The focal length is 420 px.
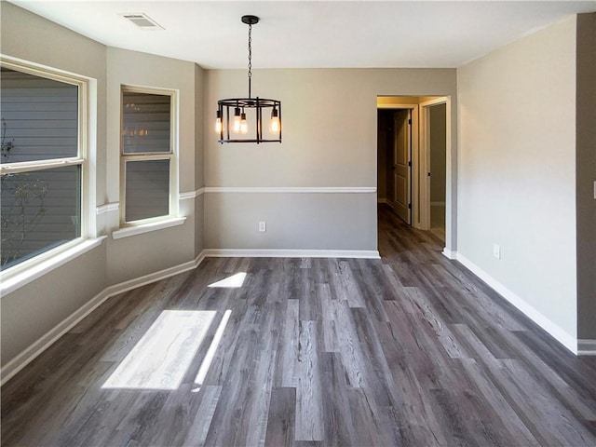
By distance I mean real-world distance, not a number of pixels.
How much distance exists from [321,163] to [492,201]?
80.1 inches

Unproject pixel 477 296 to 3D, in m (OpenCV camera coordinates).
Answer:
(1.67, 0.68, 3.89)

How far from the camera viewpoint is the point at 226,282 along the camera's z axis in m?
4.35

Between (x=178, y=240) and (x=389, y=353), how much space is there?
9.12 feet

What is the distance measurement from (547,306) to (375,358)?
148cm

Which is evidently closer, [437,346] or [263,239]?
[437,346]

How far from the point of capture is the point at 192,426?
2.03 m

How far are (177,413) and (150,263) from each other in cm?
246

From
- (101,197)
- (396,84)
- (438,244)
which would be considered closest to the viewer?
(101,197)

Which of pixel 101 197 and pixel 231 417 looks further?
pixel 101 197

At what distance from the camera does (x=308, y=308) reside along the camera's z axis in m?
3.61

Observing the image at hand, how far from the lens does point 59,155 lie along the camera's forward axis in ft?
10.8

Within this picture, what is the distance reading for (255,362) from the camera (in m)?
2.67

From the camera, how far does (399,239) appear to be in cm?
638

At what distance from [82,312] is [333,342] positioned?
6.80 feet

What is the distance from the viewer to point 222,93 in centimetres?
513

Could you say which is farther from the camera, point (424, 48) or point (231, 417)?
point (424, 48)

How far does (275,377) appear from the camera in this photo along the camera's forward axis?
2.49 meters

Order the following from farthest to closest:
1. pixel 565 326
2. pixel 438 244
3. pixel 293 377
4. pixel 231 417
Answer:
pixel 438 244 > pixel 565 326 > pixel 293 377 > pixel 231 417

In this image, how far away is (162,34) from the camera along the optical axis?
3506mm

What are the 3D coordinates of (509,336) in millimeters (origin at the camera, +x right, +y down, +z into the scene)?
(1546, 826, 3051)

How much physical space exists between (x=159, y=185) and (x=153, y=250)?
720 mm

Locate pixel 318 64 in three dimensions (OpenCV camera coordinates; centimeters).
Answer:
(24, -183, 481)
